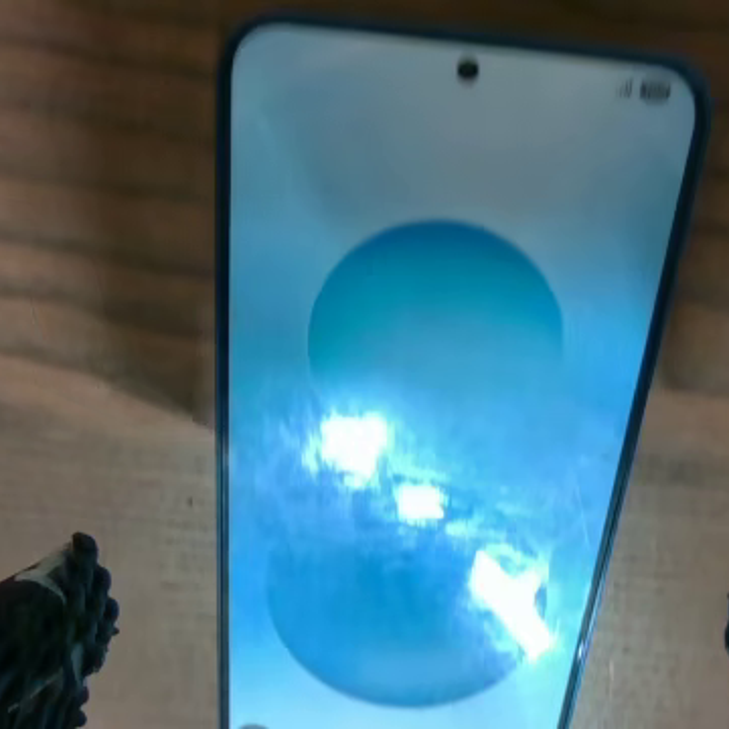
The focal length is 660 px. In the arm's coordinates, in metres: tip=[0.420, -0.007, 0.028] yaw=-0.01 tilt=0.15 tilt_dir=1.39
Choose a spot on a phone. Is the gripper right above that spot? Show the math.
Phone: pixel (456, 171)
Where the gripper would land: (415, 500)
Error right in the picture ≈ 0.006 m
Error up in the picture ≈ 0.059 m
Picture right, in the arm's axes = (cos(yaw), sin(yaw)) = (cos(-0.01), sin(-0.01)) = (1.000, -0.010)
Picture up, in the arm's axes = (-sin(yaw), cos(yaw)) = (0.010, 1.000)
Move = error right × picture right + error up × picture up = 0.006 × (1.000, -0.010) + 0.059 × (0.010, 1.000) = (0.007, 0.059) m
Goal = tip + move = (0.420, -0.007) + (0.007, 0.059) = (0.427, 0.052) m
Distance to move = √(0.007² + 0.059²) = 0.059 m
Lined up (within 0.02 m)? 0.059 ≥ 0.02, so no
